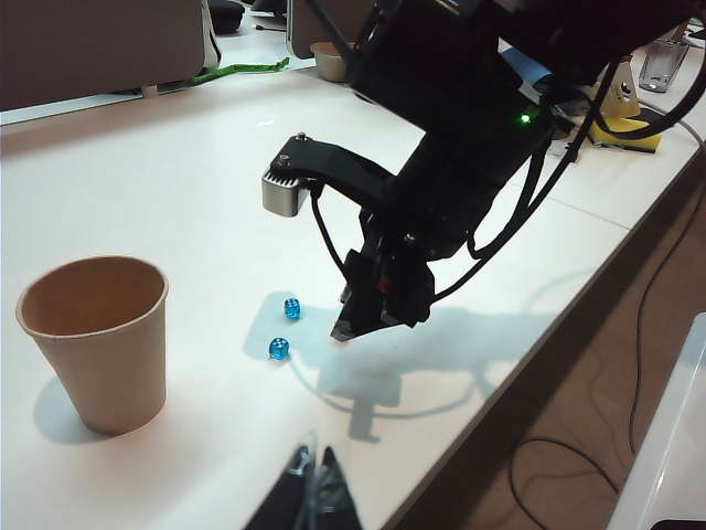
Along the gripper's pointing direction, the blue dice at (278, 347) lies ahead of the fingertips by 23.5 cm.
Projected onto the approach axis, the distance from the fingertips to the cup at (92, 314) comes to 19.6 cm.
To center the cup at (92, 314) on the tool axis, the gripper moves 16.2 cm left and 10.0 cm down.
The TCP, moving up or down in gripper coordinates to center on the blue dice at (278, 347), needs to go 15.7 cm down.
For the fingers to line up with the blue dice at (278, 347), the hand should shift 5.6 cm left.
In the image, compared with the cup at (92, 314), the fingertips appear lower.
